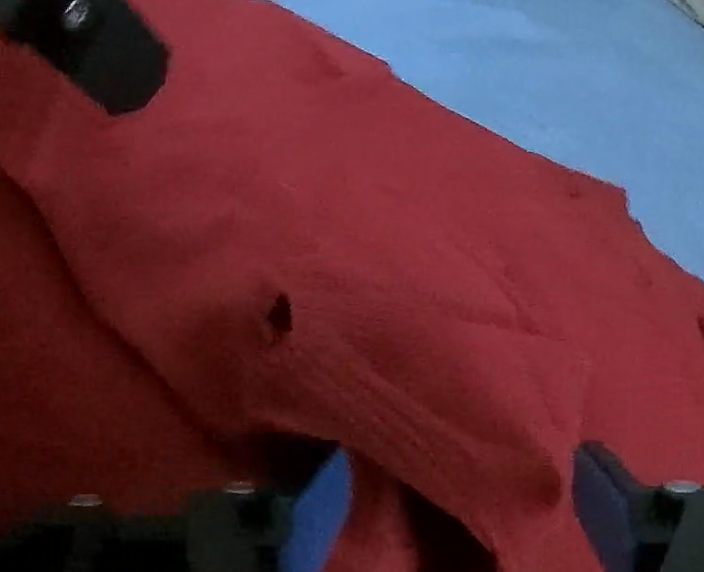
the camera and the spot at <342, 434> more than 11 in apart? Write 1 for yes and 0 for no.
0
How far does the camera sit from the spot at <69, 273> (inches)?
approx. 6.4 in
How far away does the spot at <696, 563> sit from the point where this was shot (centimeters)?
approx. 7.0 cm
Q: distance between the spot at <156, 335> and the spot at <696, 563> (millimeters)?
approx. 119 mm
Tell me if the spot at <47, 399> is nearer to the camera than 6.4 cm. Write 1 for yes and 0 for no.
0
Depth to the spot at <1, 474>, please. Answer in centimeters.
approx. 12.7 cm
